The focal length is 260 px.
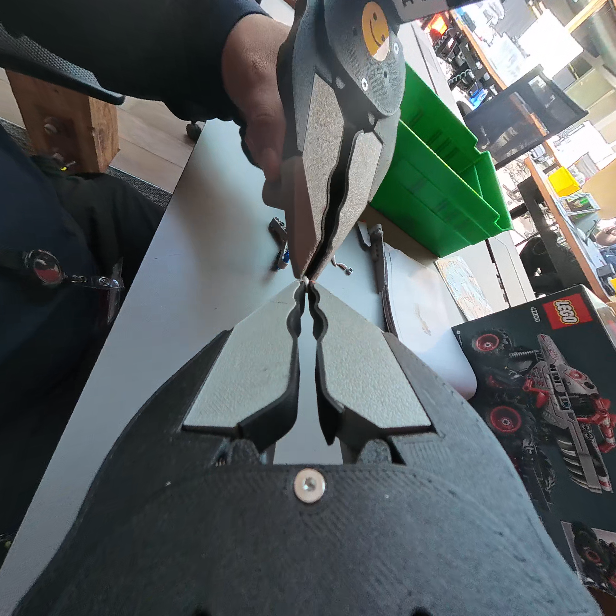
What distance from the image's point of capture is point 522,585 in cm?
3.9

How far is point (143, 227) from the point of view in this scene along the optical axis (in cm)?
37.3

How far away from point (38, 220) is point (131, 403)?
0.607ft

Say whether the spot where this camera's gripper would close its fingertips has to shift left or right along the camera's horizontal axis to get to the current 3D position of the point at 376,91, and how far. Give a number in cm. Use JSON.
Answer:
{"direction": "right", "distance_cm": 4.1}

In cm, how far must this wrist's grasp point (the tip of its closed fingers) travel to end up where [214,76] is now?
17.9

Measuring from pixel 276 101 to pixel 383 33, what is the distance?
71 mm

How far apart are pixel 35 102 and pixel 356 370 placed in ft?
3.826

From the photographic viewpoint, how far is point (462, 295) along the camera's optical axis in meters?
0.422

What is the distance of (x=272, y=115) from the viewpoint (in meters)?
0.161

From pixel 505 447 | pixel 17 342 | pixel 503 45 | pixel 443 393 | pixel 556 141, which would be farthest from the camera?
pixel 556 141

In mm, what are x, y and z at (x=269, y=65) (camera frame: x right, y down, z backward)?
(-25, -154, -164)

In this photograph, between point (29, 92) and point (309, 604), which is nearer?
point (309, 604)

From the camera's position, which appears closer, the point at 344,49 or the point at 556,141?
the point at 344,49

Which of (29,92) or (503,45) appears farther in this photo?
(503,45)

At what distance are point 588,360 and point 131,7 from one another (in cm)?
46.5

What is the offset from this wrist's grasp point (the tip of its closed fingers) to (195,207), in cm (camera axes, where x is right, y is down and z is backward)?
(-9.7, -7.3, -7.0)

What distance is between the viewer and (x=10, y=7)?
0.632ft

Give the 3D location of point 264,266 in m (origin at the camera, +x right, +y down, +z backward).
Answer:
(-0.040, -0.038, -0.238)

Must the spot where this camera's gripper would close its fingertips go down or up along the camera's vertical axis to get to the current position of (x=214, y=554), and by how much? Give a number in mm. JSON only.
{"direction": "down", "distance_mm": 53}

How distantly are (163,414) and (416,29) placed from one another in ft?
6.169

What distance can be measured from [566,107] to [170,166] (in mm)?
1739

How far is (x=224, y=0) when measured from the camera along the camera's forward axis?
0.569 feet

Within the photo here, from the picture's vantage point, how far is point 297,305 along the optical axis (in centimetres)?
11.2

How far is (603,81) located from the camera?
14.913 feet

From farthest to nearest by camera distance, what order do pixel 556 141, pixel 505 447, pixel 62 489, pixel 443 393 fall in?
pixel 556 141, pixel 505 447, pixel 62 489, pixel 443 393

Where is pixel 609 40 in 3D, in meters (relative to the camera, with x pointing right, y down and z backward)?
(5.101, -4.526, -4.369)

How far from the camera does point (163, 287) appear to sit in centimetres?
18.4
